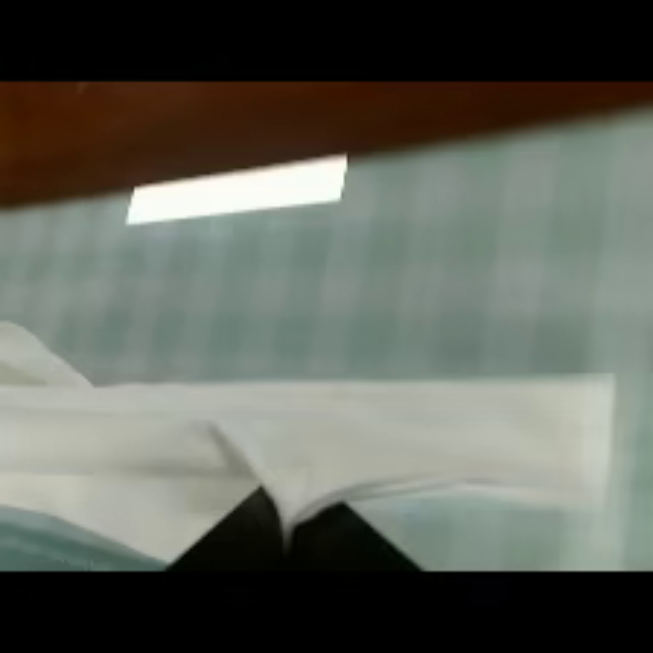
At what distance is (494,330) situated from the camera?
507 mm

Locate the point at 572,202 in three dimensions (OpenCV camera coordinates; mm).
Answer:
(210, -116, 485)

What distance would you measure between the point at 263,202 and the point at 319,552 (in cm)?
52.6

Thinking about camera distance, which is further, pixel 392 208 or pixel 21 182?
pixel 21 182

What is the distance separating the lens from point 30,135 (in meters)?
0.80

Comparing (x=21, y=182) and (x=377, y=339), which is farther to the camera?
(x=21, y=182)

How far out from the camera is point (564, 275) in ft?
1.59

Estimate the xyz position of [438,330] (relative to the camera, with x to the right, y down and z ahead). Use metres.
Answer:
(0.123, -0.025, 0.529)

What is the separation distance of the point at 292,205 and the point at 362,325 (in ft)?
0.45

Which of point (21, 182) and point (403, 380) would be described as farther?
point (21, 182)

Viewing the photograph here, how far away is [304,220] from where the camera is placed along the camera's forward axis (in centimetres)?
60.6

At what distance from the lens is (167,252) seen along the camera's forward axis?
69.3 centimetres

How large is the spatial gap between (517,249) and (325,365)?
0.586ft

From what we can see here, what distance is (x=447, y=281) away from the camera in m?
0.53

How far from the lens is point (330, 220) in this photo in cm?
59.3

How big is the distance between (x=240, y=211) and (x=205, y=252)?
0.06 metres

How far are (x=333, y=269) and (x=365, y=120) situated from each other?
0.14 m

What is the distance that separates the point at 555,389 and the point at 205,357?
0.32 meters

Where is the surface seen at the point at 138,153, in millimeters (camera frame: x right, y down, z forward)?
(-160, -232, 739)

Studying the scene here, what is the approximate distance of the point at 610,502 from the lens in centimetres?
43.8

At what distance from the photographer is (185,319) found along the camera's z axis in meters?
0.67
